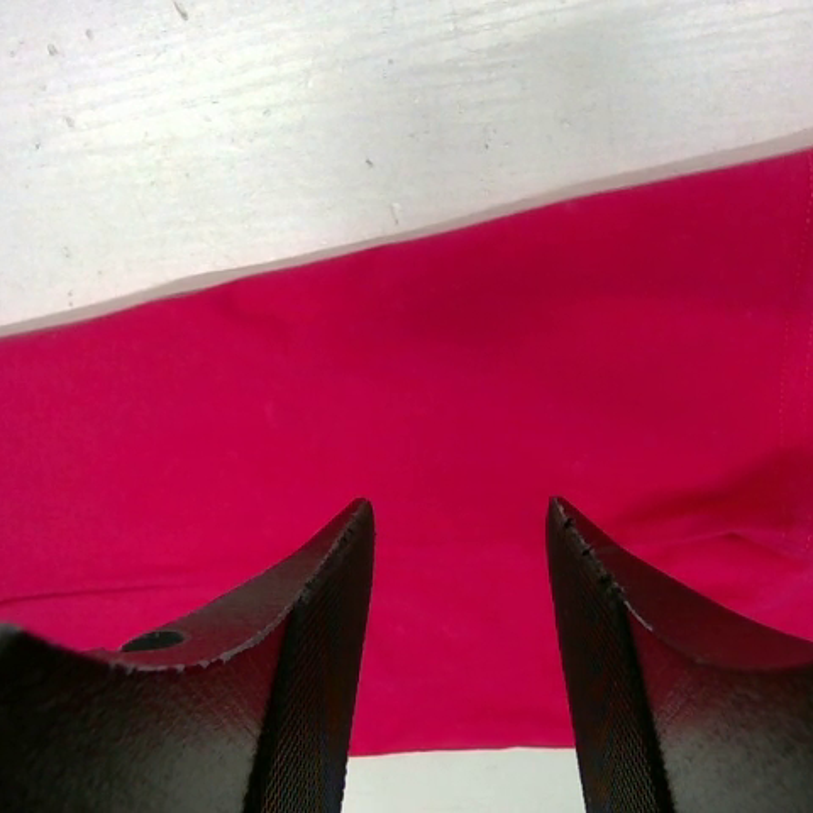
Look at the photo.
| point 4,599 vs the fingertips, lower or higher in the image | lower |
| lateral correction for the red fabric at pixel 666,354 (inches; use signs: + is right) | +2.5 |
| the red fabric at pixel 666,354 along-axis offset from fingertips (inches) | 2.6 |
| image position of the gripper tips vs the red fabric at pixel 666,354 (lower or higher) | lower |
